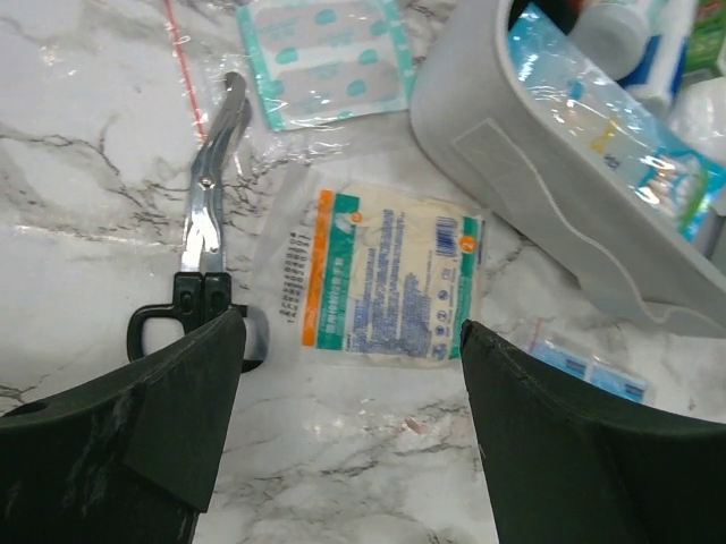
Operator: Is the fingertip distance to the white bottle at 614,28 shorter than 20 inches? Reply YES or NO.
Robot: YES
